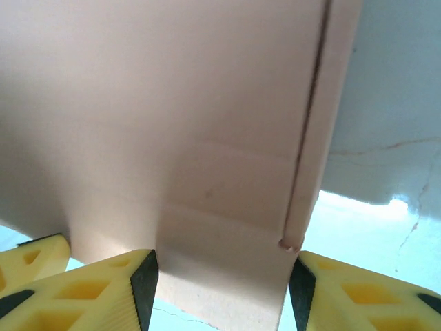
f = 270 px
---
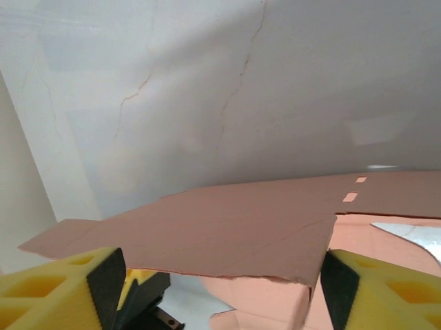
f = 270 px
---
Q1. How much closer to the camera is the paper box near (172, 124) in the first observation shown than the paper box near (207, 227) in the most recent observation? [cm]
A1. 6.1

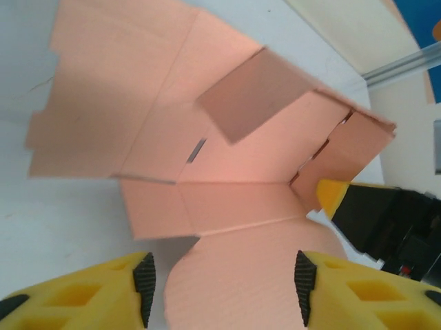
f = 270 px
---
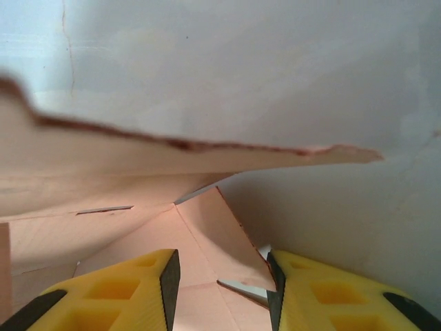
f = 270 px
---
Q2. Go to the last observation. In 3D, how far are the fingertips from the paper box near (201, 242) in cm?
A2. 1.5

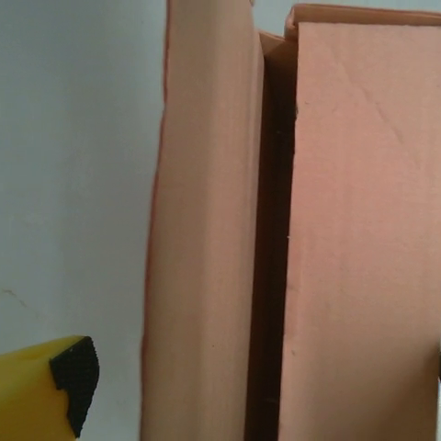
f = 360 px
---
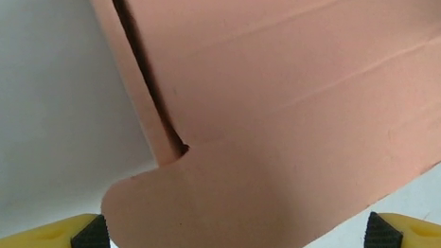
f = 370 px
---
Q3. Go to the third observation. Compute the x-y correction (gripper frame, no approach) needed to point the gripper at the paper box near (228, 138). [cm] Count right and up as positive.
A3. [+0.1, +2.8]

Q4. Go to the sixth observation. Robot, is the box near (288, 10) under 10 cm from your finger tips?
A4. Yes.

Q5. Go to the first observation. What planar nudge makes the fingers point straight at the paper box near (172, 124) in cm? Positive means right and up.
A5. [-1.5, +4.7]

